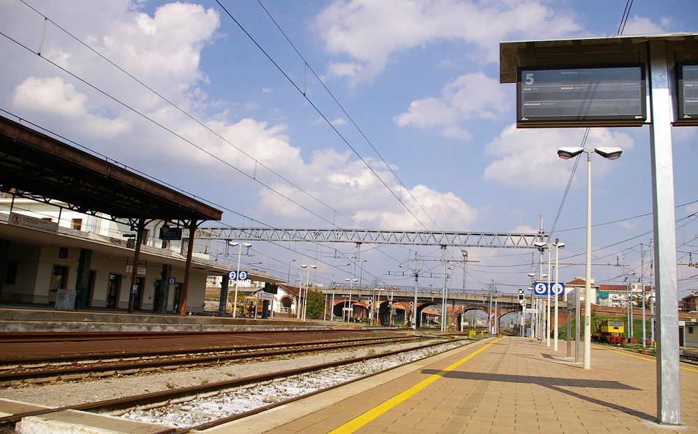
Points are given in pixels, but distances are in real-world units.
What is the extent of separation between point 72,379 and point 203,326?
65.6 feet

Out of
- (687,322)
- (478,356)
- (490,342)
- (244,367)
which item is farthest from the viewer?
(687,322)

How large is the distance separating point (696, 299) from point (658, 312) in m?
82.5

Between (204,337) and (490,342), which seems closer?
(204,337)

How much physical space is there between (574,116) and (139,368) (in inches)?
375

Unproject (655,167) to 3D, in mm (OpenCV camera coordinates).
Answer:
(4700, -754, 8016)

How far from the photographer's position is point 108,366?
9852 millimetres

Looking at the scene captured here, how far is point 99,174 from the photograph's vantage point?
2227 centimetres

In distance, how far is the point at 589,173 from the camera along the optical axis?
55.2 feet

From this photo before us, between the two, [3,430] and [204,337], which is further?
[204,337]

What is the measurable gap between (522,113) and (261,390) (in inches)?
268

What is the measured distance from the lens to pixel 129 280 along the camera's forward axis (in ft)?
131

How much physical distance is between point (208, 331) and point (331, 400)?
17731 millimetres

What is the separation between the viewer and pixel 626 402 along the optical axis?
900cm

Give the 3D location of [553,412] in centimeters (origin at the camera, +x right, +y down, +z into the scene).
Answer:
(304, 290, 776)

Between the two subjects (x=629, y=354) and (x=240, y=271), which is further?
(x=240, y=271)

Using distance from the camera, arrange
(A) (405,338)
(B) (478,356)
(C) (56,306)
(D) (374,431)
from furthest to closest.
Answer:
(A) (405,338) > (C) (56,306) > (B) (478,356) > (D) (374,431)

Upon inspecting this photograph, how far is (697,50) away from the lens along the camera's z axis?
27.6 ft

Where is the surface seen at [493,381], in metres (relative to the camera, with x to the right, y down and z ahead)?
(3.17, 3.60, 11.46)

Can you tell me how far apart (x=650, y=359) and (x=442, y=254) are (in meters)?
24.4

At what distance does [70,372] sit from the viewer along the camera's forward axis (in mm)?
9031

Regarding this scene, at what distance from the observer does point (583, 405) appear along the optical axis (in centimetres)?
852

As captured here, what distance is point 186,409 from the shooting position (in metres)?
7.13
